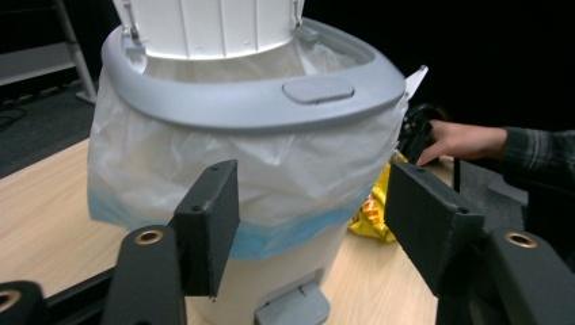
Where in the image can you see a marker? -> I can't tell, because I don't see any marker.
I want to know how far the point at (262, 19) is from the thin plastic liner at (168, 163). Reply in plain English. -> The real-world distance between the point at (262, 19) and the thin plastic liner at (168, 163) is approximately 7.3 in.
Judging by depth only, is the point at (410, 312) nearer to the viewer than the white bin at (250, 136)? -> No.
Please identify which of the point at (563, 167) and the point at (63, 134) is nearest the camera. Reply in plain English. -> Of the point at (63, 134) and the point at (563, 167), the one nearer the lens is the point at (563, 167).
